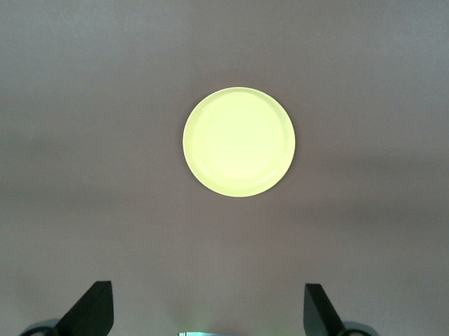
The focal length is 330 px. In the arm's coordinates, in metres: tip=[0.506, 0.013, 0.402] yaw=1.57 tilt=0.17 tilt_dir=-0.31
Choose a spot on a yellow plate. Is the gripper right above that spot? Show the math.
Yellow plate: at (240, 133)
Where the gripper would land: (236, 143)
Error right in the picture ≈ 0.005 m
Error up in the picture ≈ 0.016 m
Picture right, in the arm's axes = (cos(yaw), sin(yaw)) = (cos(1.57), sin(1.57)) = (0.001, 1.000)
Picture up, in the arm's axes = (-sin(yaw), cos(yaw)) = (-1.000, 0.001)
Move = error right × picture right + error up × picture up = 0.005 × (0.001, 1.000) + 0.016 × (-1.000, 0.001) = (-0.016, 0.005) m
New position = tip + move = (0.506, 0.013) + (-0.016, 0.005) = (0.490, 0.018) m
Distance to move = √((-0.016)² + 0.005²) = 0.017 m
Lined up (within 0.02 m)? 0.017 < 0.02, so yes
